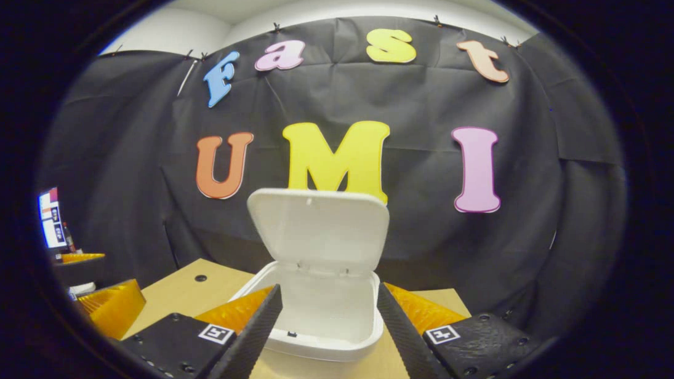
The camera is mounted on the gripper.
1. I want to know how far the wooden bench at (182,294) is from the camera. Reply in plain English.
About 43.1 centimetres.
2. What depth does the camera see point (304,264) at? Reply in plain English.
It's about 32.8 centimetres away.
3. Who's farther from the camera here, point (454,179) or point (295,109)? Reply in plain English.
The more distant is point (295,109).
4. Find out if point (322,292) is farther than 74 centimetres from the camera
Write 1 for yes and 0 for no.
0
